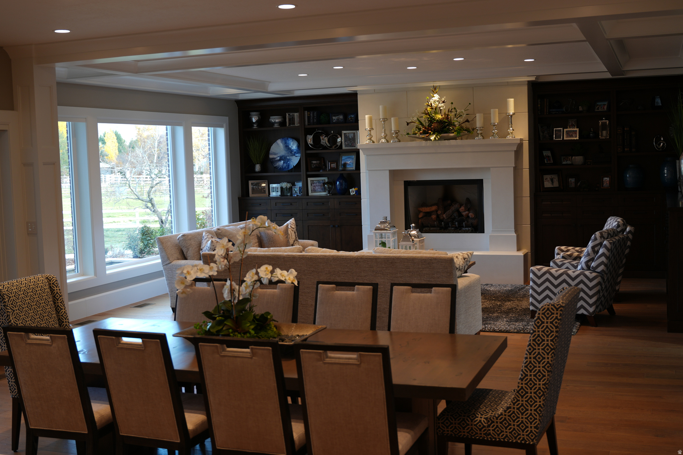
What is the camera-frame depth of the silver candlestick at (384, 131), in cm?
1177.4
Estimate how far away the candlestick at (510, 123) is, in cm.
1111.4
